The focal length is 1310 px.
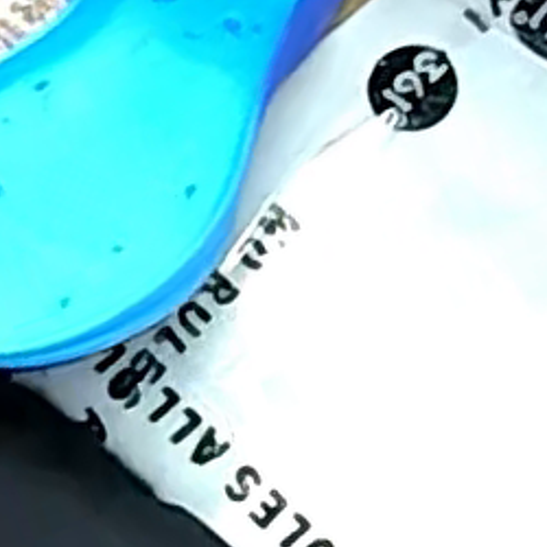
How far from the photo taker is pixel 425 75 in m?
0.483

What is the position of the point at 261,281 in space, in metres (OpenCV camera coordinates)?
(-0.004, 0.003, 0.472)

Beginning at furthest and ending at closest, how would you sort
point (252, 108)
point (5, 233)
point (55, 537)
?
point (252, 108), point (5, 233), point (55, 537)

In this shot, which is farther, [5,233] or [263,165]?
[263,165]

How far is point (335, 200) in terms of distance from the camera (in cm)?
47.8

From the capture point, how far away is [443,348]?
46.5 cm

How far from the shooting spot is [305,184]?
18.79 inches

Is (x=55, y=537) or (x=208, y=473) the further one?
(x=208, y=473)

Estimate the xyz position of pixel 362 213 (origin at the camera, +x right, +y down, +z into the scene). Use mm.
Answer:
(32, -22, 477)

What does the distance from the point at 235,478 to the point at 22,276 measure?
114 mm

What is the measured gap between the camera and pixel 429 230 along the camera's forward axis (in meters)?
0.475

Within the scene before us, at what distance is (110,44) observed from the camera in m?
0.447

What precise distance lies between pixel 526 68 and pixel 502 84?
0.034 feet

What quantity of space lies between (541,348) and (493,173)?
6.6cm

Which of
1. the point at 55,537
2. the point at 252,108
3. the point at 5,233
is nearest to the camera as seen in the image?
the point at 55,537

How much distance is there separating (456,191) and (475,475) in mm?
104

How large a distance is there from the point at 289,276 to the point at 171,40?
0.092 meters

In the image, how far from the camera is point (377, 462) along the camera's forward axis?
453 millimetres

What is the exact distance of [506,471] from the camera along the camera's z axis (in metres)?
0.448

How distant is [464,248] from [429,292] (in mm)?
20

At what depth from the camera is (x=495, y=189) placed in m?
0.476

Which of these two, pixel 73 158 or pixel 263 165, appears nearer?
pixel 73 158

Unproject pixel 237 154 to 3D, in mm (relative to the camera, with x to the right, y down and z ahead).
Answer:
(-12, -39, 435)
